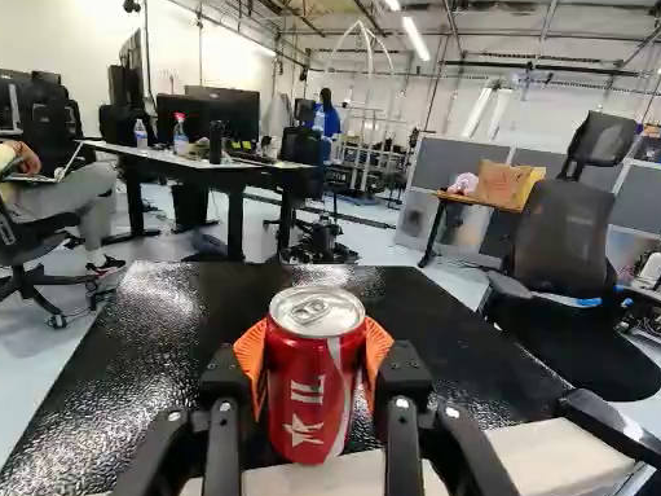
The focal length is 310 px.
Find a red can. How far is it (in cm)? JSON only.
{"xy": [316, 324], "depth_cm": 17.0}
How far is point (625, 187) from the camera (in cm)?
272.0
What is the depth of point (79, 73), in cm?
522.9
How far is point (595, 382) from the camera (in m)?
0.950
